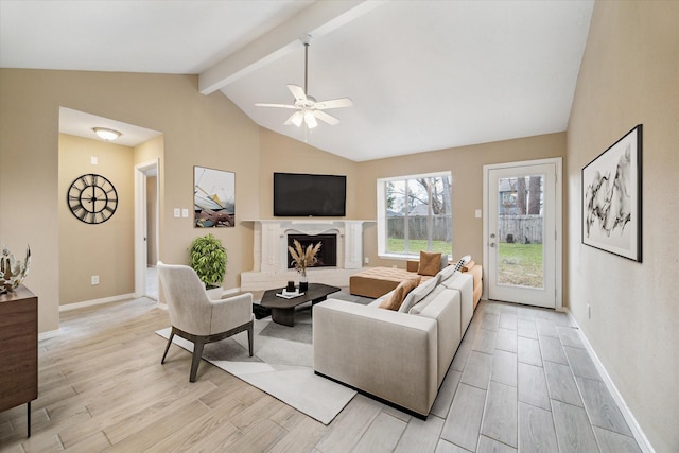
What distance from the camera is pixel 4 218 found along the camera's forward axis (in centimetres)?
270

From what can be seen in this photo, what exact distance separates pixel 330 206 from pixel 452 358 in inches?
148

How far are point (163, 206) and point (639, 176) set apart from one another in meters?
4.75

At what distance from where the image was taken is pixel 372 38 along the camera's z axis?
2.88m

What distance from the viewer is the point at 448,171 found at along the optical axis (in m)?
4.84

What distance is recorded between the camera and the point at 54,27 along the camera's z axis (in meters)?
2.35

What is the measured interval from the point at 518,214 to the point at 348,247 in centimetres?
290

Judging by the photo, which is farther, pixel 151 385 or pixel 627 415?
pixel 151 385

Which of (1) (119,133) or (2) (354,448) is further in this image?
(1) (119,133)

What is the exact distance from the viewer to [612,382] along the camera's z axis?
2035mm

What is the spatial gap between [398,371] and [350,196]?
442 cm

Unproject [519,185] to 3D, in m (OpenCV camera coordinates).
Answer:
(2.70, -0.62, 4.18)

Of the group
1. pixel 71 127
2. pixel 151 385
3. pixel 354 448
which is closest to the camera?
pixel 354 448

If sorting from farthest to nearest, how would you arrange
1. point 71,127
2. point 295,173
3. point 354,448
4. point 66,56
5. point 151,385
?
1. point 295,173
2. point 71,127
3. point 66,56
4. point 151,385
5. point 354,448

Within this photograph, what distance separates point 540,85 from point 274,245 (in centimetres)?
439

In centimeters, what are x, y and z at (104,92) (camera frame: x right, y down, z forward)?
(-280, -159, 332)

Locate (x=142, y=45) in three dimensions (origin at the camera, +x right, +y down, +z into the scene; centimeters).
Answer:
(-206, -190, 292)

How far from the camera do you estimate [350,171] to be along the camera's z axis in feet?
19.4

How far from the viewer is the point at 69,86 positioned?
10.1 feet

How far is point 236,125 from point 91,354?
3.66 meters

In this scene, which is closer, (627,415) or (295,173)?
(627,415)

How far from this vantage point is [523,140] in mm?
4145

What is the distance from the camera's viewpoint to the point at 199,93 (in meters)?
4.20
